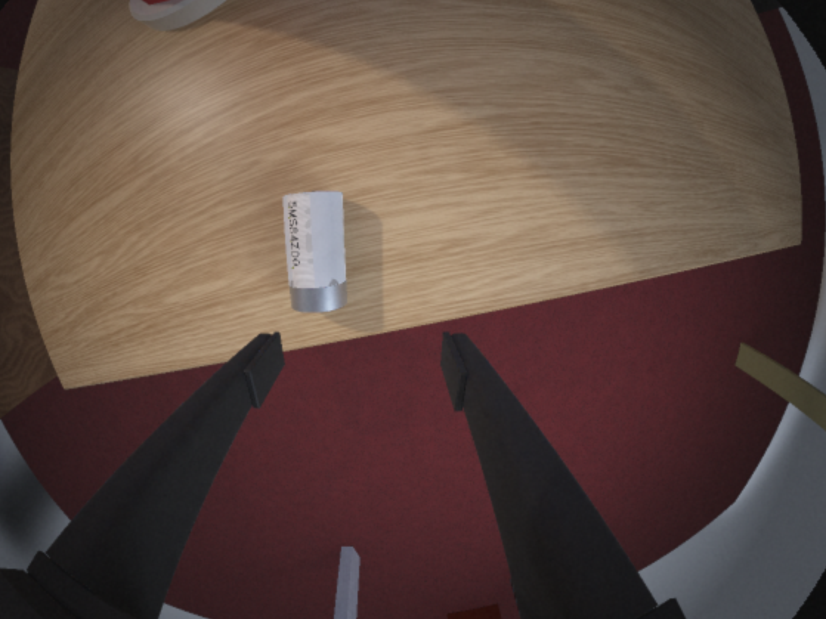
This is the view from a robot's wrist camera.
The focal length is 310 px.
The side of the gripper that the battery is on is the left.
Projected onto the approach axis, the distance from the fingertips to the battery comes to 0.021 m.
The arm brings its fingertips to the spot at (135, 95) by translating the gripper 0.145 m to the left, 0.139 m up and 0.050 m forward.
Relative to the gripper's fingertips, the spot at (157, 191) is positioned 0.120 m to the left, 0.071 m up and 0.048 m forward.
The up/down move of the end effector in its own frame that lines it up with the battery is 0.033 m up.
